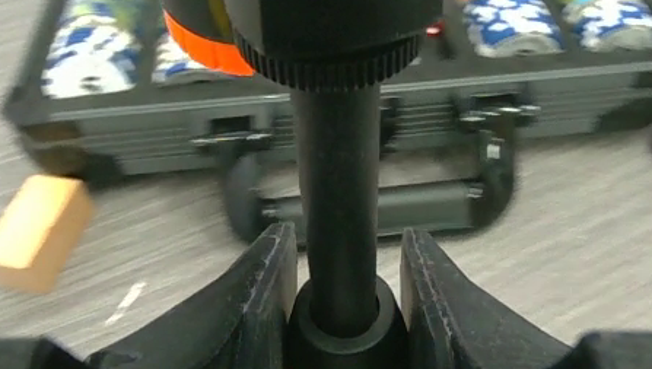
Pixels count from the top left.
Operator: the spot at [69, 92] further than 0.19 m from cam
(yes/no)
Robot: yes
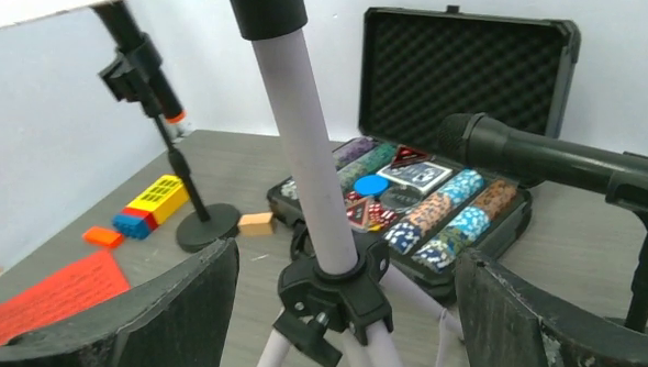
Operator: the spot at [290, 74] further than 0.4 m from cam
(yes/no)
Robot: no
